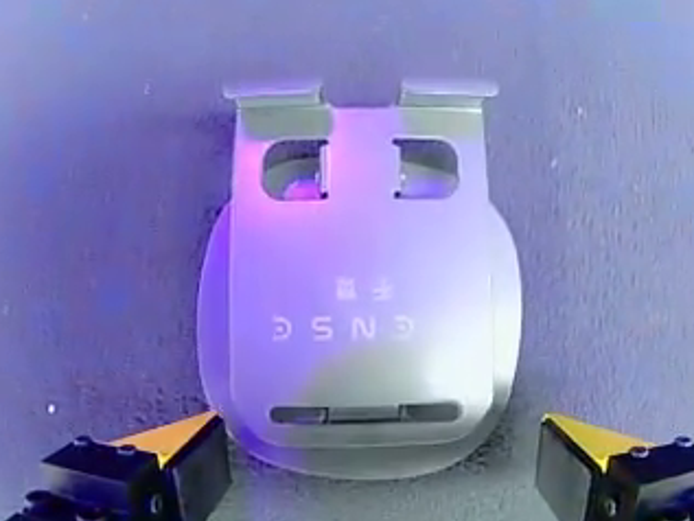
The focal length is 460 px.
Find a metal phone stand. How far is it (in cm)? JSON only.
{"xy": [360, 303], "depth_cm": 9.8}
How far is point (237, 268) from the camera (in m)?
0.097
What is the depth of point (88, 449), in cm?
7.1
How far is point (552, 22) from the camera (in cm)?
12.9
